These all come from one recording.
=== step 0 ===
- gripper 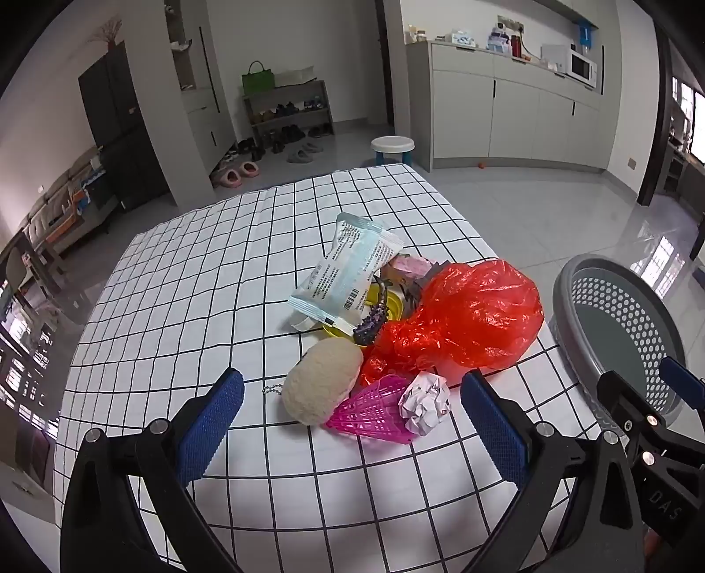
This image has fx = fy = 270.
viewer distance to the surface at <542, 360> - 21cm
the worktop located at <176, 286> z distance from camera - 34cm
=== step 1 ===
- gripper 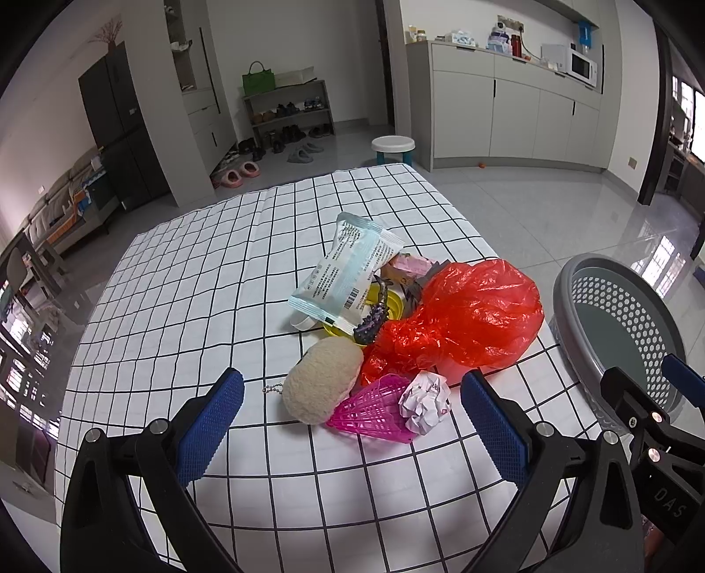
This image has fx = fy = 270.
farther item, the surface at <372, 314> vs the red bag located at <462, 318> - The surface at <372, 314>
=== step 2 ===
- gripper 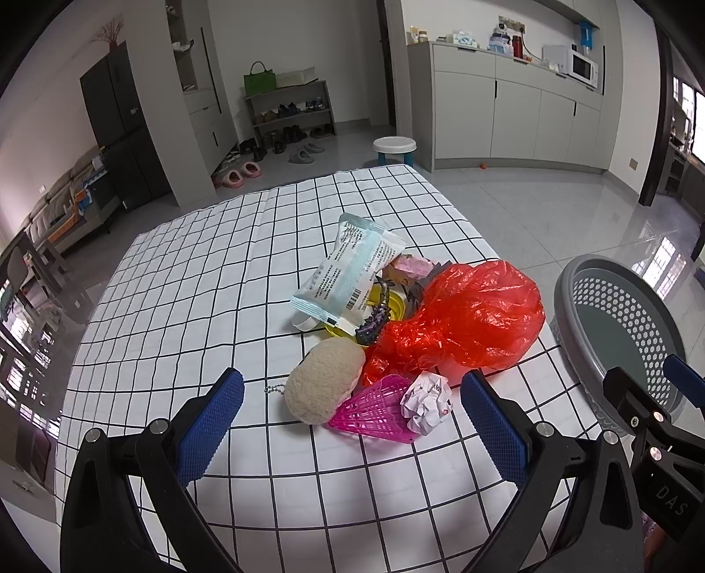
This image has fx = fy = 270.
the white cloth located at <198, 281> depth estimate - 35cm
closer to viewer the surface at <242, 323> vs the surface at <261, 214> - The surface at <242, 323>
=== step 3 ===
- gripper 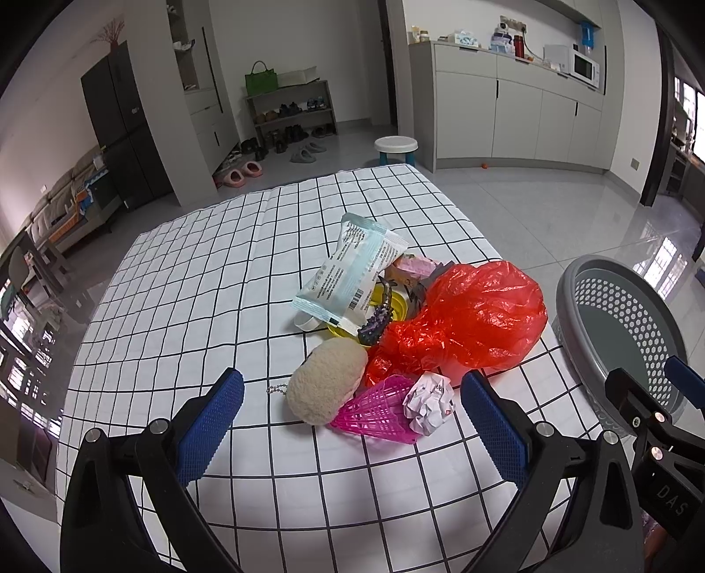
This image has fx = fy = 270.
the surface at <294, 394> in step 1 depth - 17cm
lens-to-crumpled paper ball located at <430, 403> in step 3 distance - 17cm
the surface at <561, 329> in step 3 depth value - 22cm
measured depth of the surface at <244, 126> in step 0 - 229cm
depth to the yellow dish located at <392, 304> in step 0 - 26cm
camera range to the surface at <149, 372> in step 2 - 25cm
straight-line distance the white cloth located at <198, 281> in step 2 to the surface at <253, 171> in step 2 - 180cm
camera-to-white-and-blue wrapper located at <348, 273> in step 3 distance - 24cm
